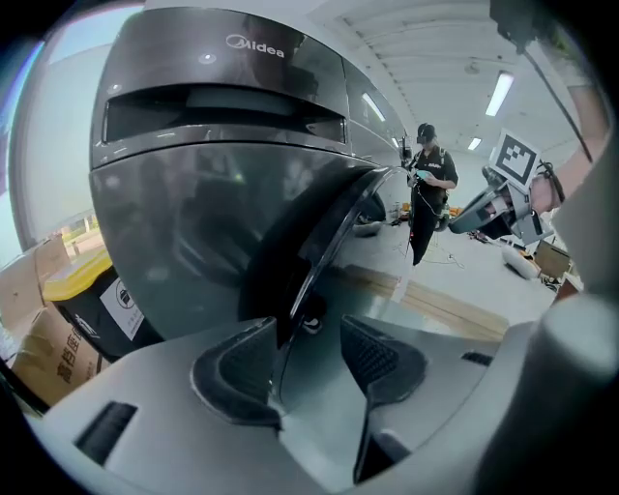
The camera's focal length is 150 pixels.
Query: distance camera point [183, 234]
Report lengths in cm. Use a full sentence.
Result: In camera coordinates, point [183, 234] has a depth of 7.0 centimetres.
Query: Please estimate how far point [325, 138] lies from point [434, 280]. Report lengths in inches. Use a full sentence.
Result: The 3D distance between point [325, 138] and point [434, 280] comes to 78.2 inches.
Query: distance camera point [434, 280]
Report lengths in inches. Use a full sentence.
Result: Point [434, 280] lies at roughly 54.1 inches from the camera.
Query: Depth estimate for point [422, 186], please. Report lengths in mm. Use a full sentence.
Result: Point [422, 186] has a depth from the camera of 1210 millimetres.
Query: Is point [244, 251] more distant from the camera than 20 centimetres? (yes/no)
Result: no
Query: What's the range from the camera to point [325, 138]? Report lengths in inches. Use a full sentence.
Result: Along the camera's viewing axis, point [325, 138] is 4.3 inches out.
